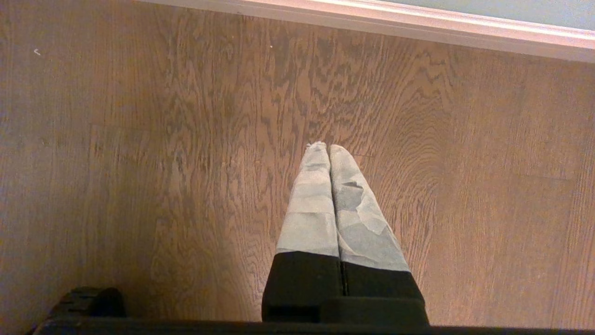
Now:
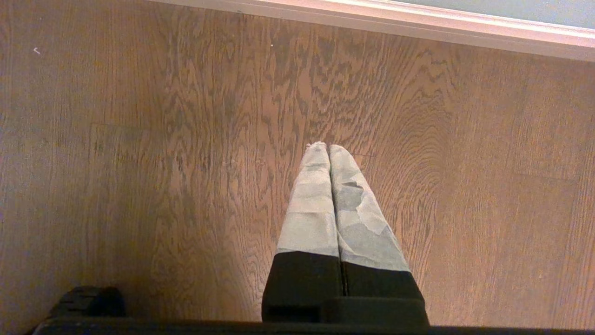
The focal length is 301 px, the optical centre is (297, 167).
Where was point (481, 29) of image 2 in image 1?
[479, 30]
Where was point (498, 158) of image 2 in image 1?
[496, 159]
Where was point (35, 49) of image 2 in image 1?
[35, 50]
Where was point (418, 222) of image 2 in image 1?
[417, 222]
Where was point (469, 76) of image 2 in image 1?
[467, 76]
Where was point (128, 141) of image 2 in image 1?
[128, 142]
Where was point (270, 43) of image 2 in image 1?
[270, 45]
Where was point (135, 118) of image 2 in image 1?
[135, 119]
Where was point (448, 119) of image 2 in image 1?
[447, 119]
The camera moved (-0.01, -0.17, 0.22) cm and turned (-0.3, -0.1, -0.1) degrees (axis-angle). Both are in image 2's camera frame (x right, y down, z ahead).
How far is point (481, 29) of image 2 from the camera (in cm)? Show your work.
Same point in image 1: (479, 30)
Lens distortion: small
Corrected for the turn = (479, 30) rotated by (0.3, 0.1, 0.1) degrees = (480, 28)
Shift in x = 480 - 481 = -1 px, too small to triangulate
Depth ≈ 45.3 cm
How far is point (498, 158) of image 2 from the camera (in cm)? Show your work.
Same point in image 1: (496, 159)
Lens distortion: small
Corrected for the turn = (496, 159) rotated by (0.3, 0.1, 0.1) degrees = (497, 158)
Shift in x = 497 - 498 = -1 px, too small to triangulate
Depth ≈ 54.0 cm
